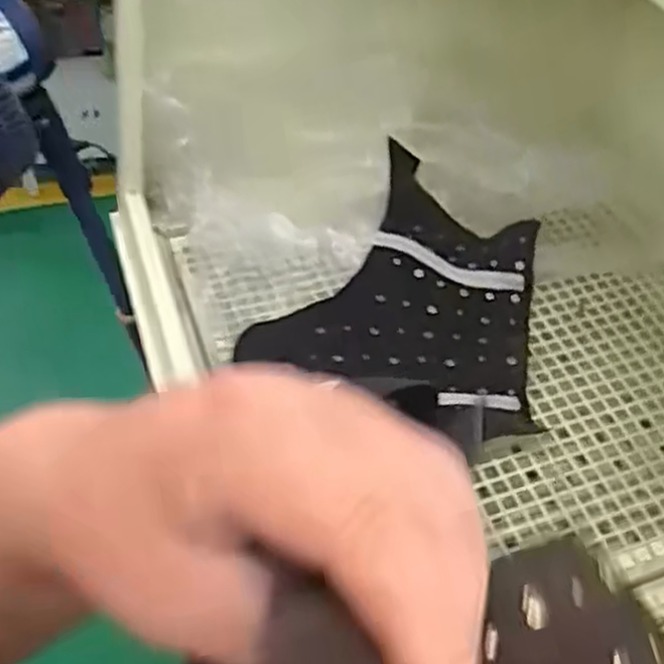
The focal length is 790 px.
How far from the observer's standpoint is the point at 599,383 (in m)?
0.61

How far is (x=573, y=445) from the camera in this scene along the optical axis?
1.878 feet

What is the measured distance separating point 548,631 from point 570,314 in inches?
17.86

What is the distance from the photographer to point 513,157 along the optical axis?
0.71 metres

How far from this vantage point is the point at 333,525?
0.14 m

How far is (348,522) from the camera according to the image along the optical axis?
14.2cm

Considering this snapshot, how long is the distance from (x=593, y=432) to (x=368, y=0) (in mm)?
405

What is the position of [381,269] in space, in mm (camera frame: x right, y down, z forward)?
(47, -52, 700)

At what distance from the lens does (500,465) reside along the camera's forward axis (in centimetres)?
55.9

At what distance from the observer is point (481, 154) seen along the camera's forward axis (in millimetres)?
722

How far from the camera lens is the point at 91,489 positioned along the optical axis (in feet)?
0.60

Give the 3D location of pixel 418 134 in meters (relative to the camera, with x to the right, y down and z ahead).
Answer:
(0.083, -0.178, 0.730)

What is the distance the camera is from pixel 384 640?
0.14 metres

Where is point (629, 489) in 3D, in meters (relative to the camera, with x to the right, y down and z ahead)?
(0.216, 0.114, 0.545)
